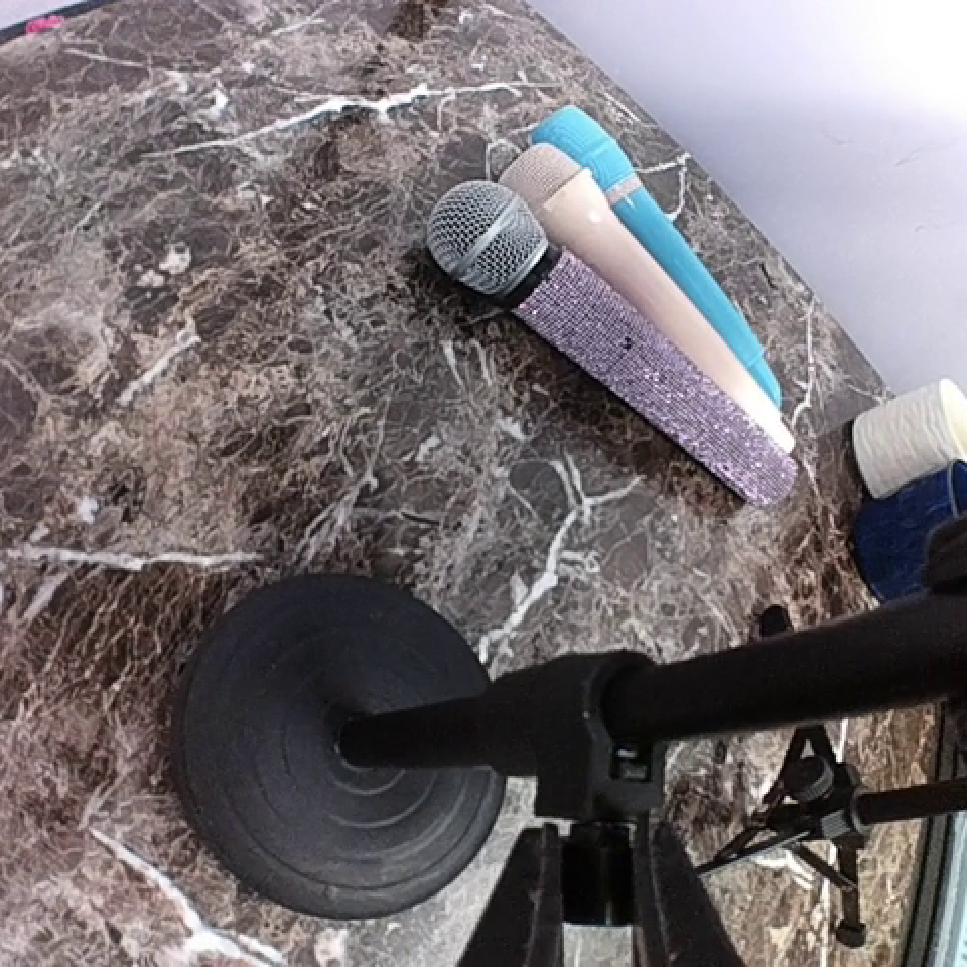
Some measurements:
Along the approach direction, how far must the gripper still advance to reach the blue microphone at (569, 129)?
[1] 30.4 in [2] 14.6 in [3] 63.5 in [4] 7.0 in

[2]

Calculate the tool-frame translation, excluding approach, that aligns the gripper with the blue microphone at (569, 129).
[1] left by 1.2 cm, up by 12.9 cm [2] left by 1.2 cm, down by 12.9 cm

[1]

